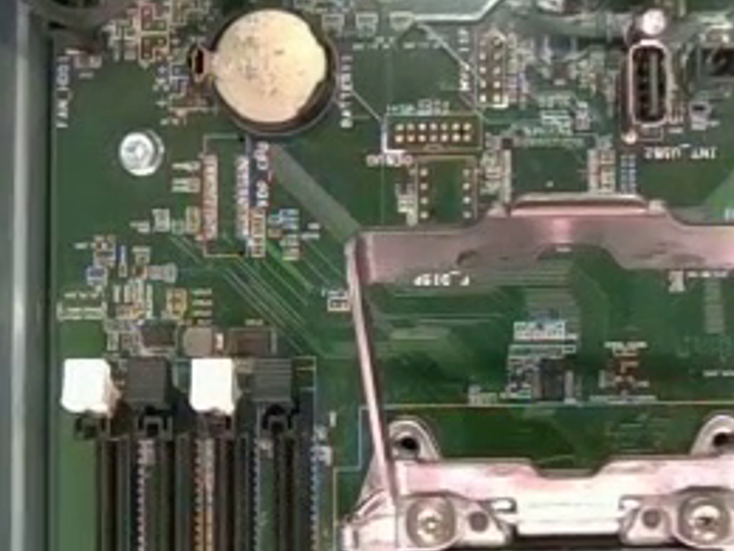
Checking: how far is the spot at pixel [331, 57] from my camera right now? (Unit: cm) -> about 19.9 cm
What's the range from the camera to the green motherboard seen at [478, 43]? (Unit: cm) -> about 19.9 cm
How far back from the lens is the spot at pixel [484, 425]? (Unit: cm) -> about 19.6 cm
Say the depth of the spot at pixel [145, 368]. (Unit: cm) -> about 18.7 cm
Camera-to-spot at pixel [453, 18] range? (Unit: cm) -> about 19.9 cm
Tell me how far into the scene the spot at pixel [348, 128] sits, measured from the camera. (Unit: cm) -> about 20.1 cm
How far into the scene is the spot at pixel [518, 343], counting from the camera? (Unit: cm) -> about 19.6 cm
